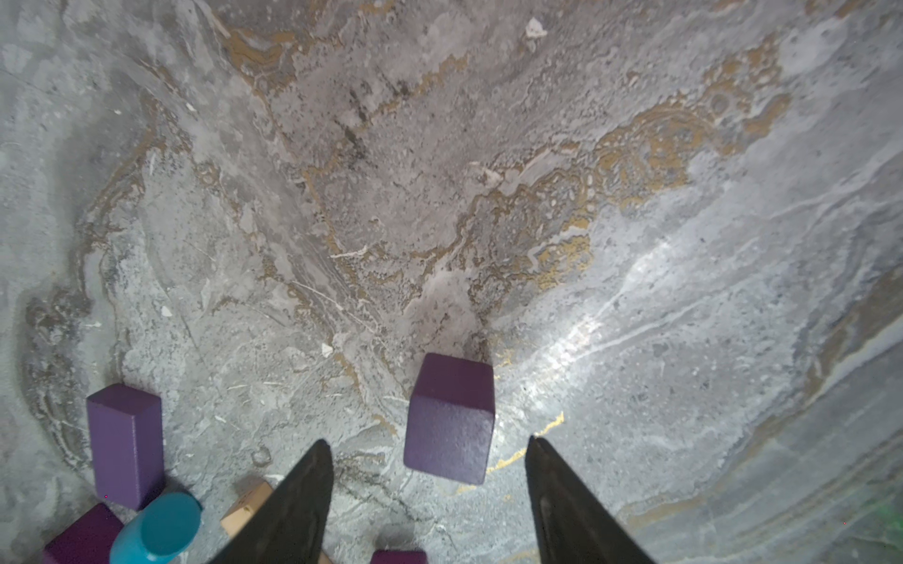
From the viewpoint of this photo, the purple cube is 0.11 m away.
